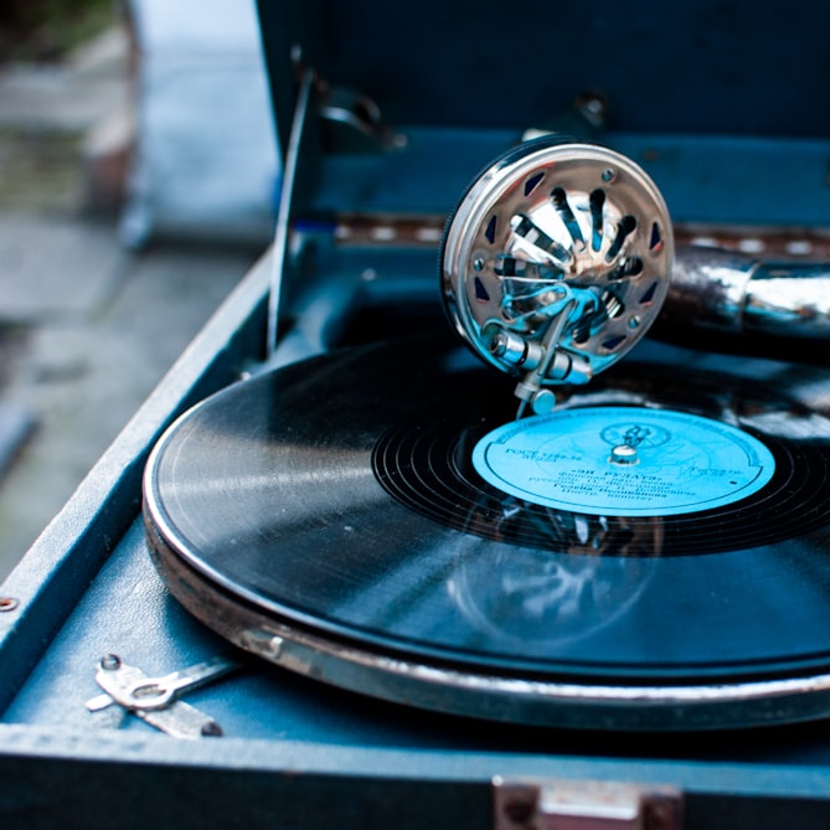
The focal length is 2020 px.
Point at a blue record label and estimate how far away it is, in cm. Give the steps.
Position in the image: (624, 462)
Opposite edges: (473, 457), (773, 467)
Apparent span = √((773 − 473)² + (467 − 457)²) = 300 px
Actual span ≈ 8.3 cm
Depth = focal length × actual span / apparent span = 2020 × 8.3 / 300 = 55.9 cm
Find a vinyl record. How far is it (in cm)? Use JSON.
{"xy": [620, 536], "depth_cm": 51.2}
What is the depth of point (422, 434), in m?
0.571
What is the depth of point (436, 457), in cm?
55.7
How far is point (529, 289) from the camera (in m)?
0.562
